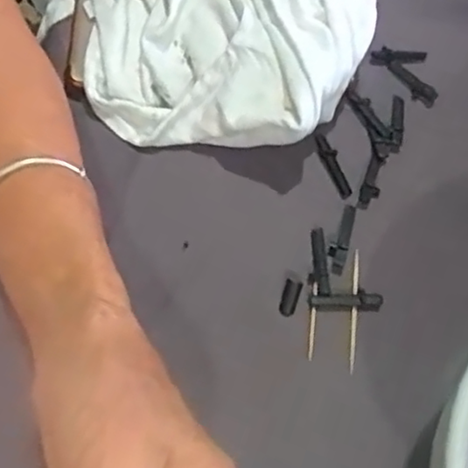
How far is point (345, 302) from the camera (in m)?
0.313
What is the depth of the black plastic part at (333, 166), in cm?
34.9
